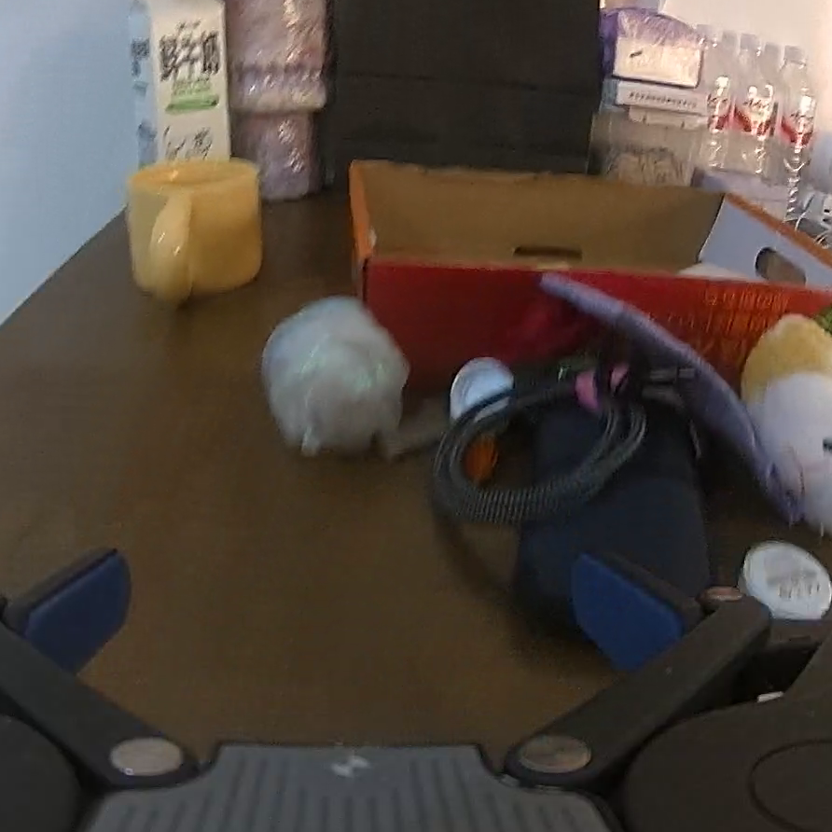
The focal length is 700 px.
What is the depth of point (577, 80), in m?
0.615
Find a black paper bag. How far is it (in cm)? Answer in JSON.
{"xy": [469, 52], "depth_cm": 61.6}
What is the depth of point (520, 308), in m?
0.339
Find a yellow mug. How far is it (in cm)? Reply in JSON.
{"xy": [189, 213], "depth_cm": 42.6}
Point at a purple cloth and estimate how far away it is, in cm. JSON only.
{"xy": [708, 394], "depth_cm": 25.8}
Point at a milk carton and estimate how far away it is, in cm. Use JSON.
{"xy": [179, 77], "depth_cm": 57.9}
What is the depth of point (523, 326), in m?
0.317
